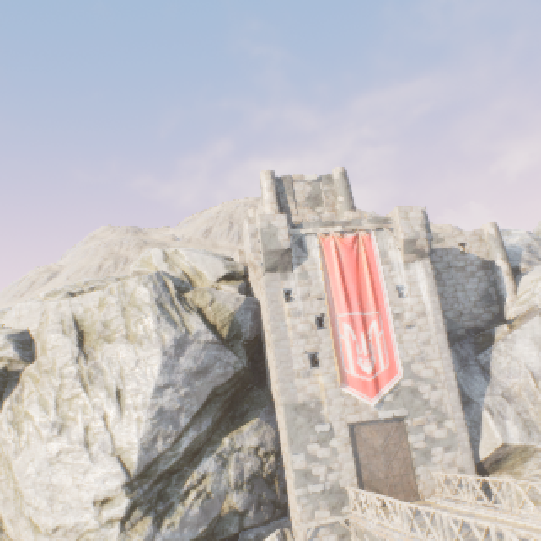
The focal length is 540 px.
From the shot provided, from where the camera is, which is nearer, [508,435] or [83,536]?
[83,536]

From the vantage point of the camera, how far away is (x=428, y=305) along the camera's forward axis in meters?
27.8

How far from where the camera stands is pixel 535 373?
27.9 meters

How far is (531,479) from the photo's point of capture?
2522cm

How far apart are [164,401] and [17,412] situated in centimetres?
738

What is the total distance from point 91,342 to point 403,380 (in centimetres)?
1549

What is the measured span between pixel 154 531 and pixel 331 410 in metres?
9.42

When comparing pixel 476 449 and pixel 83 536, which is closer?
pixel 83 536

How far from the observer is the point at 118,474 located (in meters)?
22.2

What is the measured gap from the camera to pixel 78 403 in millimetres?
24474

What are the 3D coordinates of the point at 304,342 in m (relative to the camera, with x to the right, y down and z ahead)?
(1.68, 3.67, 26.11)

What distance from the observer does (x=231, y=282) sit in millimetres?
30302

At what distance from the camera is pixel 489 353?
2951cm

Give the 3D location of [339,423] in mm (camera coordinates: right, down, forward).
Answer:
(3317, 7422, 25153)

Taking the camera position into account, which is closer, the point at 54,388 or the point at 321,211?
the point at 54,388

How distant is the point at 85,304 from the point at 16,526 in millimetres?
10705

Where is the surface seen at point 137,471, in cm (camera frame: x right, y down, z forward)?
(-556, 853, 2229)

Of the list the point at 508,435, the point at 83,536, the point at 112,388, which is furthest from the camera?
the point at 508,435

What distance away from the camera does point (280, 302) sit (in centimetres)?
2652

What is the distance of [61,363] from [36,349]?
2566 mm

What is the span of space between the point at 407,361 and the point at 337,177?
44.3ft

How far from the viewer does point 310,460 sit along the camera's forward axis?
961 inches

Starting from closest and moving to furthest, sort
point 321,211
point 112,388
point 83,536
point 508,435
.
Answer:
point 83,536 < point 112,388 < point 508,435 < point 321,211
